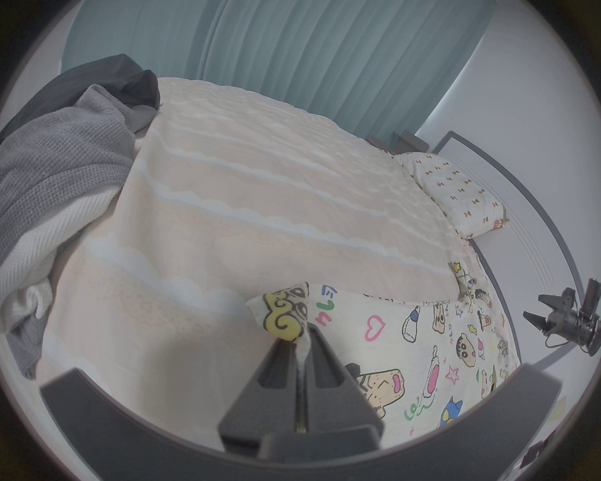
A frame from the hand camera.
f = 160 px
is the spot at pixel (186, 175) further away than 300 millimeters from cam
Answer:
No.
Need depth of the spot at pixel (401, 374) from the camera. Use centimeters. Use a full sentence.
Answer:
The spot at pixel (401, 374) is at a depth of 8.9 centimeters.
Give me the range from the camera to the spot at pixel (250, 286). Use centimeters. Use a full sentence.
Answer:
In this image, the depth of the spot at pixel (250, 286) is roughly 9.8 centimeters.
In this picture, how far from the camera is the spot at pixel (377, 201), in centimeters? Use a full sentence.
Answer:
Seen from the camera, the spot at pixel (377, 201) lies at a depth of 27.2 centimeters.
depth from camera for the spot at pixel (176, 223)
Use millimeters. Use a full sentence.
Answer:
The z-distance from the camera to the spot at pixel (176, 223) is 103 millimeters.
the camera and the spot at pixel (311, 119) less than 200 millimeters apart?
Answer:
No.
